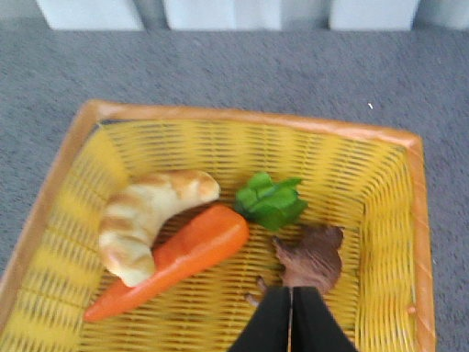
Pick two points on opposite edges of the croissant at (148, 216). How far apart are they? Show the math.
Physical size ~ 10.2 cm
Endpoints: (105, 266), (188, 170)
Size in pixels = sqrt((188 - 105)**2 + (266 - 170)**2) = 127 px
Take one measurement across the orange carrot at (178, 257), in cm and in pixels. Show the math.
Physical size ~ 14.2 cm
Endpoints: (84, 318), (242, 217)
Size in pixels = sqrt((242 - 84)**2 + (318 - 217)**2) = 188 px
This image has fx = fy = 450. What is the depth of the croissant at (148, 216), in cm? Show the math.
Distance from the camera = focal length * physical size / size in pixels = 450 * 10.2 / 127 = 36.1 cm
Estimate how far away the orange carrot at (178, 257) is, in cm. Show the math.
Distance from the camera = focal length * physical size / size in pixels = 450 * 14.2 / 188 = 34.0 cm
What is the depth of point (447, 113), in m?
0.477
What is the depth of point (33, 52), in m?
0.476
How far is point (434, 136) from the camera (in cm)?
46.3
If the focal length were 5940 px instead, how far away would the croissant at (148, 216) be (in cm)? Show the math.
Distance from the camera = focal length * physical size / size in pixels = 5940 * 10.2 / 127 = 477.1 cm
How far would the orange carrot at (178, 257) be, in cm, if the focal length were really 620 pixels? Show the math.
Distance from the camera = focal length * physical size / size in pixels = 620 * 14.2 / 188 = 46.8 cm
